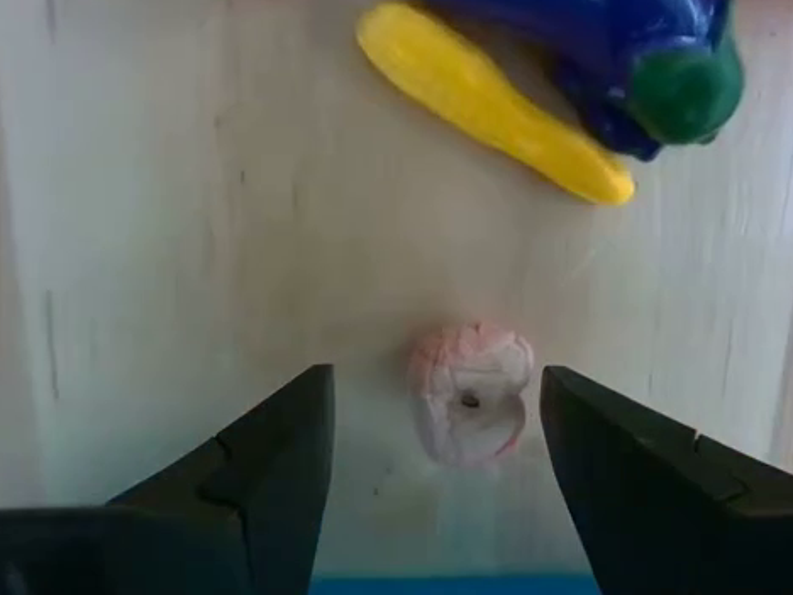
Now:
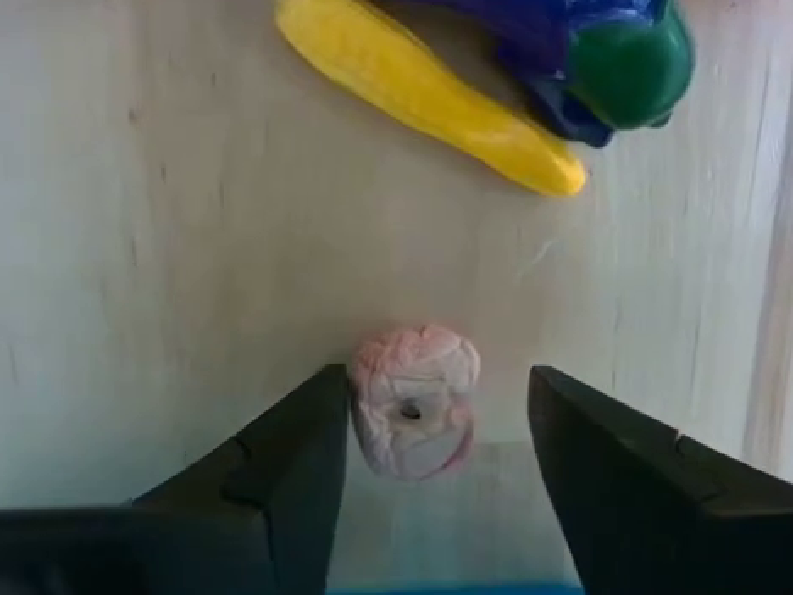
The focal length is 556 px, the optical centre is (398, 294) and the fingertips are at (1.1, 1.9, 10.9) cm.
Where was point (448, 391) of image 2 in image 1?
[505, 383]
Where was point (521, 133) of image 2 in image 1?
[576, 146]
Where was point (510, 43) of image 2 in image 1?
[573, 64]
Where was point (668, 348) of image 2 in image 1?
[703, 351]
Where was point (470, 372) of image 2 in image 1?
[525, 365]
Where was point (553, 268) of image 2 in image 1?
[598, 272]
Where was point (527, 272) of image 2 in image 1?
[575, 275]
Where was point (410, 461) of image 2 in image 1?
[466, 448]
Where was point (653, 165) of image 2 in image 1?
[694, 179]
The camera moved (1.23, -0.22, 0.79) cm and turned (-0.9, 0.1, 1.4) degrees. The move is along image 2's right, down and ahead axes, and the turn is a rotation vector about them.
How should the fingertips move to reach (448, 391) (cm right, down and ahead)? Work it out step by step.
In image 1: (505, 383)
Lens distortion: small
Corrected for the turn = (505, 383) rotated by (0.9, -0.1, -1.4) degrees = (506, 371)
Shift in x = 506 - 448 = 58 px
Pixels from centre = 506 - 398 = 108 px
Depth = (focal length * move right - pixels from centre * move ahead) / shift = (556 * 1.23 - 108 * 0.79) / 58 = (683.88 - 85.32) / 58 = 598.56 / 58 = 10.3 cm
Right of the camera = (x - centre x) * depth / focal length = (448 - 398) * 10.3 / 556 = 0.9 cm
Down from the camera = (y - centre y) * depth / focal length = (391 - 294) * 10.3 / 556 = 1.8 cm
Offset = (right, down, depth) - fingertips = (0.9, 1.8, 10.3) - (1.1, 1.9, 10.9) = (-0.2, -0.1, -0.6) cm
Between the fingers? yes
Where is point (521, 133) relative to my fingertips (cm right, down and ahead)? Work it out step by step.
In image 1: (576, 146)
Lens distortion: small
Corrected for the turn = (576, 146) rotated by (0.9, -0.1, -1.4) degrees = (572, 132)
Shift in x = 572 - 521 = 51 px
Pixels from centre = 572 - 398 = 174 px
Depth = (focal length * move right - pixels from centre * move ahead) / shift = (556 * 1.23 - 174 * 0.79) / 51 = (683.88 - 137.46) / 51 = 546.42 / 51 = 10.7 cm
Right of the camera = (x - centre x) * depth / focal length = (521 - 398) * 10.7 / 556 = 2.4 cm
Down from the camera = (y - centre y) * depth / focal length = (133 - 294) * 10.7 / 556 = -3.1 cm
Offset = (right, down, depth) - fingertips = (2.4, -3.1, 10.7) - (1.1, 1.9, 10.9) = (1.3, -5.0, -0.2) cm
Between the fingers? no
